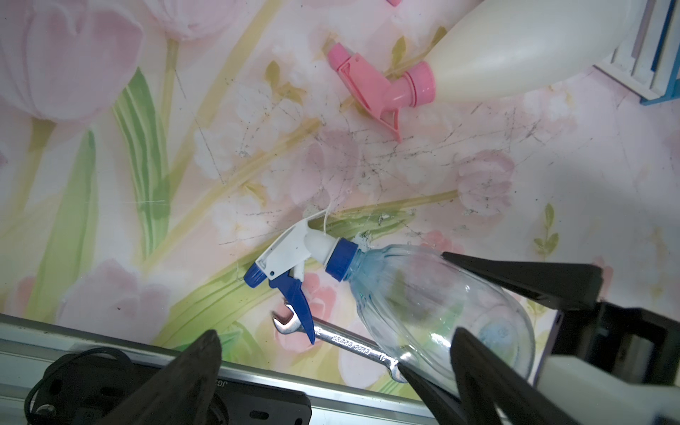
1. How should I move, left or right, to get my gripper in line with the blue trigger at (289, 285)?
left
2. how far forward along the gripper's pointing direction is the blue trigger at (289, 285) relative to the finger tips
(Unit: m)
~0.081 m
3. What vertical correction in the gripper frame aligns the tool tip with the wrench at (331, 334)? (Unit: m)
down: 0.106 m
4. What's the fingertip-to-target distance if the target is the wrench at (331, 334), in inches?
~5.3 in
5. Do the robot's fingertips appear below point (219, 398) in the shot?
no
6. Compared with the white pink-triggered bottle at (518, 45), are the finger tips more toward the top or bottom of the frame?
bottom
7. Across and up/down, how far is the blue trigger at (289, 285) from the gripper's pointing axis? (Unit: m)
left: 0.037 m; down: 0.050 m
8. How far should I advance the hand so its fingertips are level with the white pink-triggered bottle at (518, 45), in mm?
~135 mm
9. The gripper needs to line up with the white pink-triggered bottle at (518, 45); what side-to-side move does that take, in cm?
right: 12.9 cm
